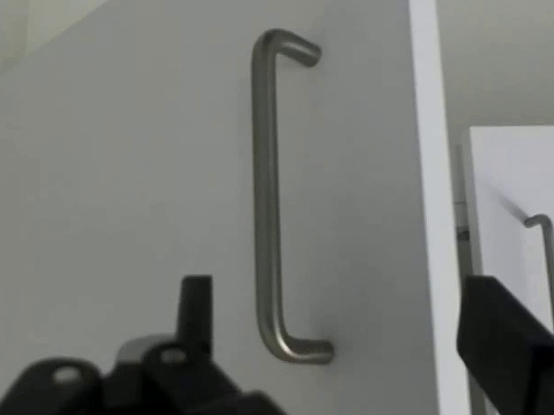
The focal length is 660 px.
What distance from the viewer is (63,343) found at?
319 millimetres

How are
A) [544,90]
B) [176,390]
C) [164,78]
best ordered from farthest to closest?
1. [544,90]
2. [164,78]
3. [176,390]

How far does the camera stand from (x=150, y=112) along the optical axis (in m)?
0.297

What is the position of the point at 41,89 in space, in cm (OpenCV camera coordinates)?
(-13.6, -6.8, 37.4)

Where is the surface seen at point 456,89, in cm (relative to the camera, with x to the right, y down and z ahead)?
(23.7, -15.6, 92.3)

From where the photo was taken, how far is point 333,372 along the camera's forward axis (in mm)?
204

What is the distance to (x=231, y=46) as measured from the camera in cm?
26.4

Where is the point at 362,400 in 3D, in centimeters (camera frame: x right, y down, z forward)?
(2.5, 5.7, 19.6)

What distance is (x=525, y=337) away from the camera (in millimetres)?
136

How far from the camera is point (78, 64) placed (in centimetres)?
34.9

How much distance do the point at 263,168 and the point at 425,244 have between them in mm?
51

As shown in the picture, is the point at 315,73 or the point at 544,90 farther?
the point at 544,90

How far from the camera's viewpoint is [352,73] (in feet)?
0.715

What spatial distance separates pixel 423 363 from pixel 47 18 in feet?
2.883

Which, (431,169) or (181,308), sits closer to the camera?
(181,308)

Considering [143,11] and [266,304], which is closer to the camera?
[266,304]

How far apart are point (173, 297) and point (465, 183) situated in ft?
1.050

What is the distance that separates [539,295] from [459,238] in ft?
0.229

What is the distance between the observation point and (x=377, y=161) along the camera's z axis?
206 mm

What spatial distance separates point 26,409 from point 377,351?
0.117 m

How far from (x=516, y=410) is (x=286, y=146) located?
0.401 feet

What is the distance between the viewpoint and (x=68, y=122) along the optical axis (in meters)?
0.347

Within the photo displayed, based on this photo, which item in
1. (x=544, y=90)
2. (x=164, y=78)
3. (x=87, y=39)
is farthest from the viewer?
(x=544, y=90)
